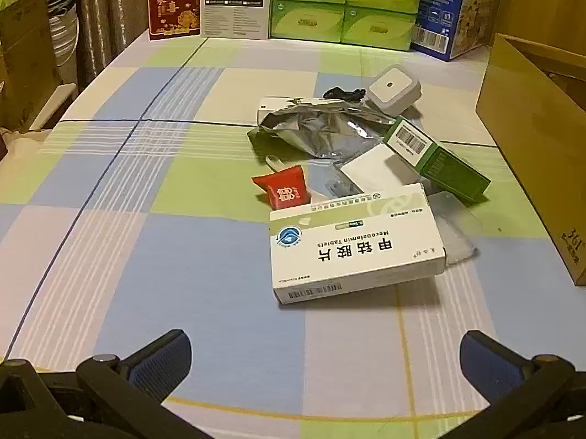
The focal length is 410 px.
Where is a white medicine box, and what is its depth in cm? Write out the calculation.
Location: (354, 249)
Edge pixels: (270, 259), (439, 228)
Span in the image = √((439 − 270)² + (259 − 228)²) = 172 px
True span ≈ 12.1 cm
Depth = focal length × true span ÷ span in the image = 410 × 12.1 ÷ 172 = 28.8 cm
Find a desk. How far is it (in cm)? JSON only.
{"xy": [124, 236], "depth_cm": 32.7}
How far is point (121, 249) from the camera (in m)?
0.317
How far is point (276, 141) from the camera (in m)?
0.454
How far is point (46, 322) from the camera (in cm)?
25.4
